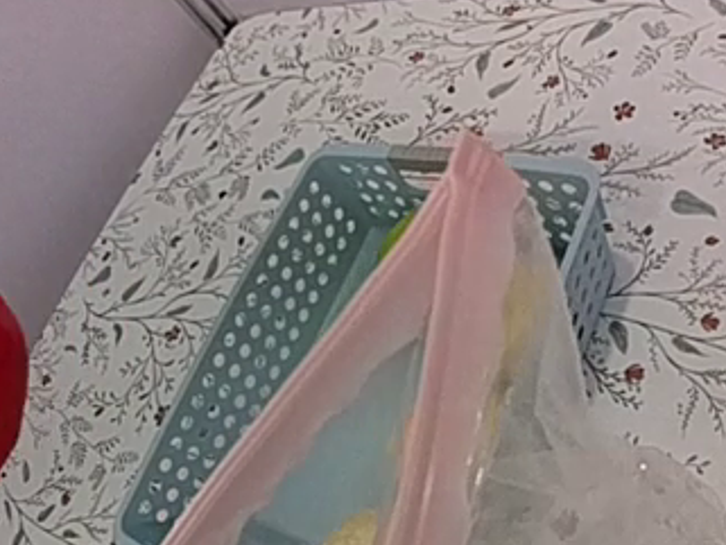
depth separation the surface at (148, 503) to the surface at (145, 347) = 200 mm
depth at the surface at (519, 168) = 433 mm
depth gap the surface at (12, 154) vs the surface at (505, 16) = 99 mm
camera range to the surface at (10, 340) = 184 mm
